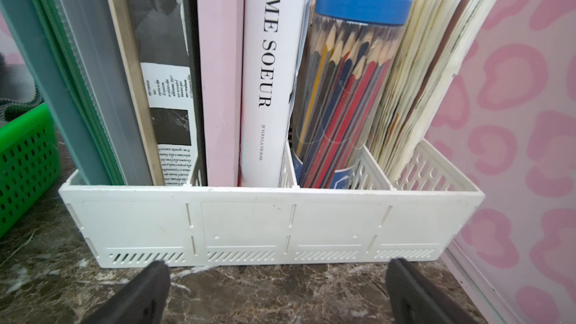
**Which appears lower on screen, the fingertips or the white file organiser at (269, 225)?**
the fingertips

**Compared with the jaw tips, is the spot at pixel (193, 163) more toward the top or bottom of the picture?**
top

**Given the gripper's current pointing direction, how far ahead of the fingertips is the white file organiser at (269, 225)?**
3.0 in

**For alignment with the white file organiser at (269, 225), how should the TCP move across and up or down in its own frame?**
left by 0.2 in and down by 2.0 in

